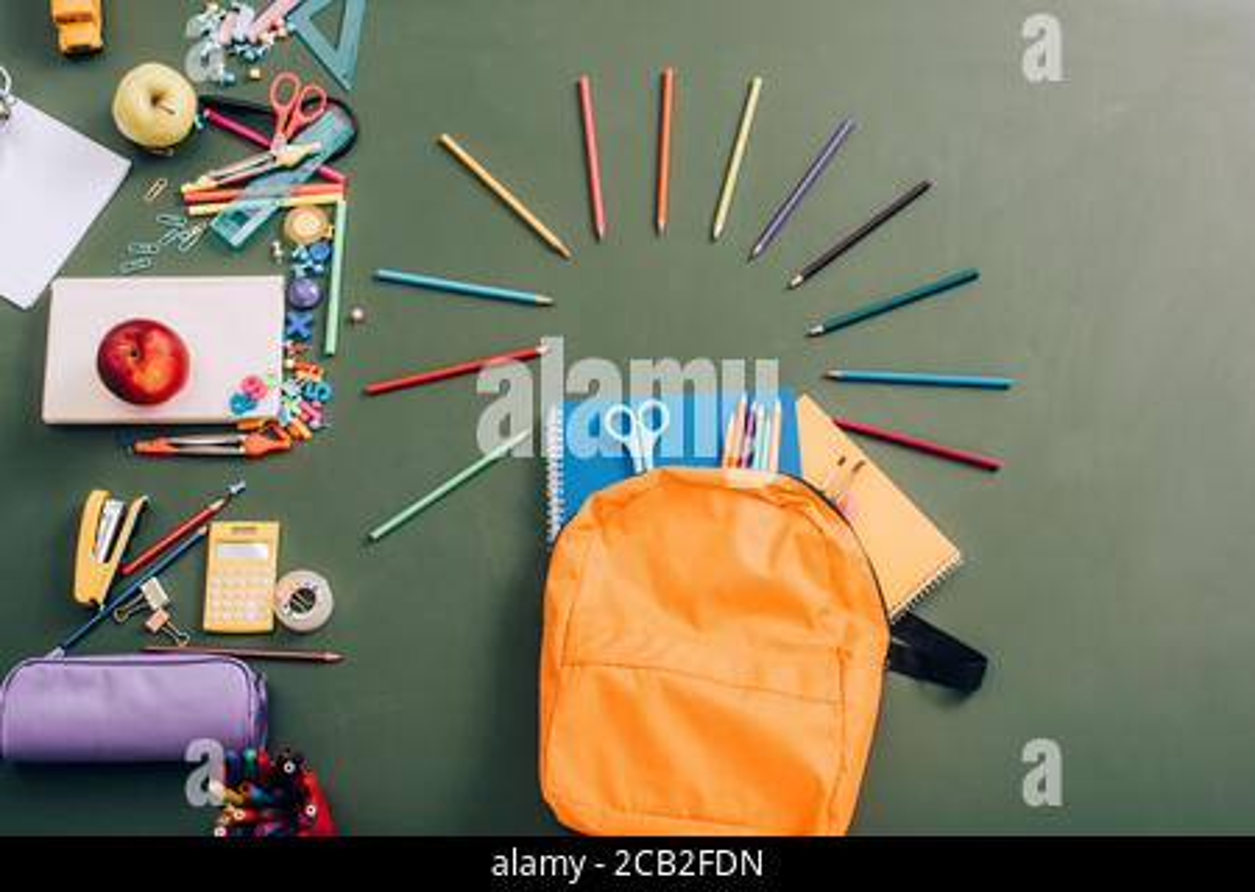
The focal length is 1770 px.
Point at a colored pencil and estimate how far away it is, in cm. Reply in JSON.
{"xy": [255, 653], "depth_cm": 163.8}
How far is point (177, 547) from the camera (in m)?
1.664
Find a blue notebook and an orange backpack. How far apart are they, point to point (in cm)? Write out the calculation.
Blue notebook: pixel (676, 444), depth: about 163.9 cm
Orange backpack: pixel (715, 659), depth: about 153.7 cm
Gap in the image plane: about 18.9 cm
Depth gap = 163.9 - 153.7 = 10.2 cm
Distance = sqrt(gap in the image plane^2 + depth gap^2) = sqrt(18.9^2 + 10.2^2) = 21.5 cm
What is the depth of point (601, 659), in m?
1.540
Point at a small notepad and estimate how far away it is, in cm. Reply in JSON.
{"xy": [874, 511], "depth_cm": 162.9}
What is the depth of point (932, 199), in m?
1.676
